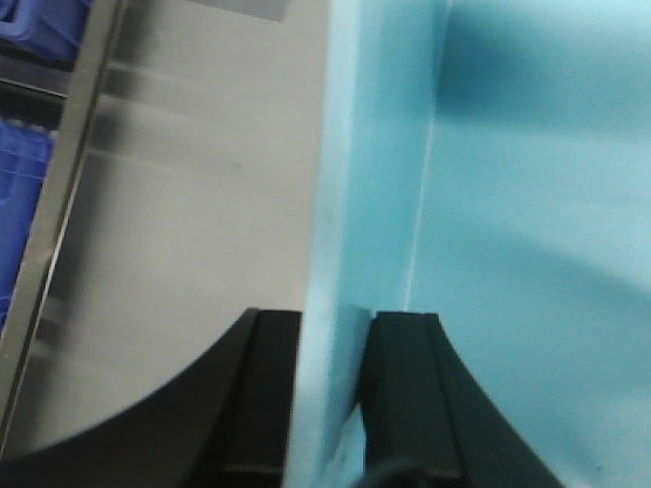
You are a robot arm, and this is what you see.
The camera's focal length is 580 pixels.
Camera-to-surface at <139, 439> range? I need it in inches. A rough figure will do. Just the number.
3
I'm trying to tell which is farther from the camera, the surface at <331, 160> or the surface at <492, 338>.
surface at <492, 338>
Seen from the camera, which is farther off, the surface at <397, 253> or the surface at <286, 424>?
surface at <397, 253>
